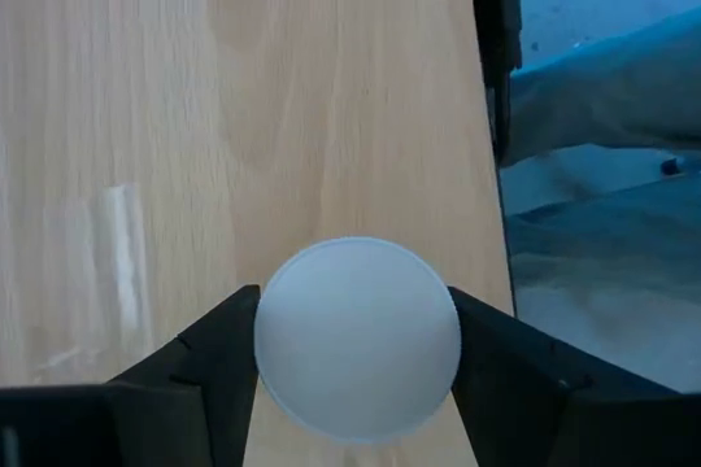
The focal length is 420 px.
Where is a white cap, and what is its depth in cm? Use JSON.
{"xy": [358, 337], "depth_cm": 9.1}
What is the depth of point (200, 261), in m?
0.162
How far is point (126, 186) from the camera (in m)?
0.163
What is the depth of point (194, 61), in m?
0.165
